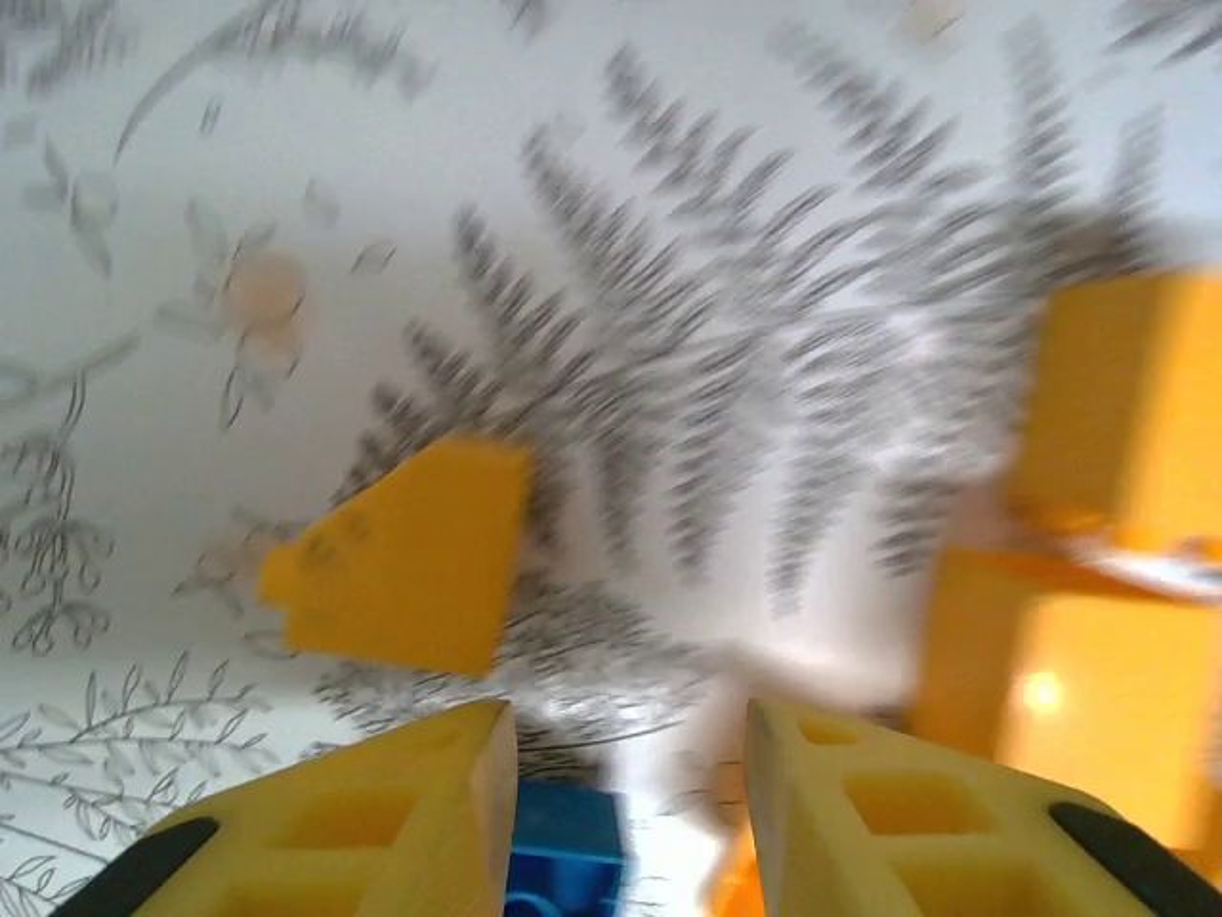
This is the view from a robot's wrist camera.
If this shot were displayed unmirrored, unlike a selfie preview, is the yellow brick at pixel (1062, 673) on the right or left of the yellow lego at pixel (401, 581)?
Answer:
right
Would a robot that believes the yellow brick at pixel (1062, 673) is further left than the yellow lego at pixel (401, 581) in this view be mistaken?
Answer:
yes
